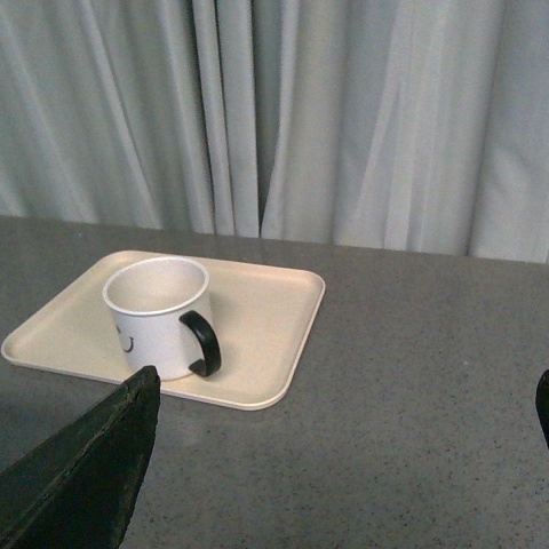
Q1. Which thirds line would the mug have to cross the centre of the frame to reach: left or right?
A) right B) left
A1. A

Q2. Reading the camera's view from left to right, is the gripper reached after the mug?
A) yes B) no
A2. A

